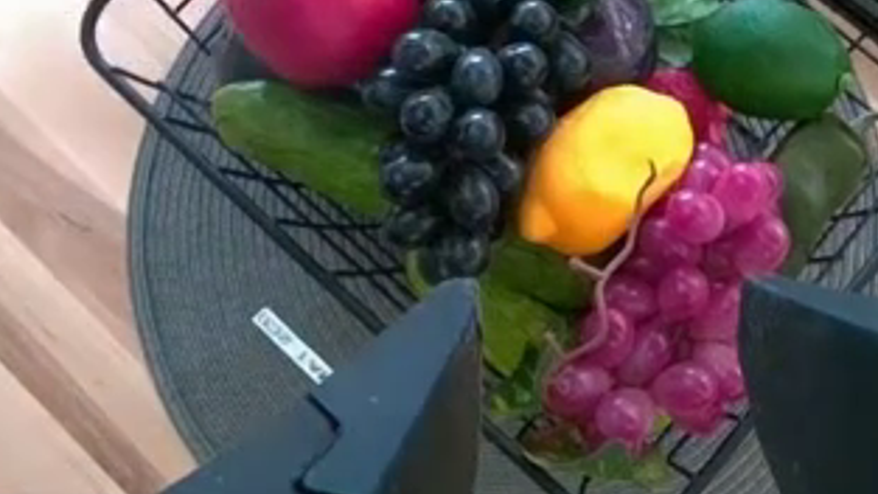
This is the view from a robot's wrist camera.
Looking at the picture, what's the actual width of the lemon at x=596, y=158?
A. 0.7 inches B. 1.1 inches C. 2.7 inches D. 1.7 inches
D
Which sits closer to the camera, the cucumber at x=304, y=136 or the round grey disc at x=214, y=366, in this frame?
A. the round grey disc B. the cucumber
B
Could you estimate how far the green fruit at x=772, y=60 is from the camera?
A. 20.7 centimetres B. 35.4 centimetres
B
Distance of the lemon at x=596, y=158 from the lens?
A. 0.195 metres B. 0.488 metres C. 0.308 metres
C
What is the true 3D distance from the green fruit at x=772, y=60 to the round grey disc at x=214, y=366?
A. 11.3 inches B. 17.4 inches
A
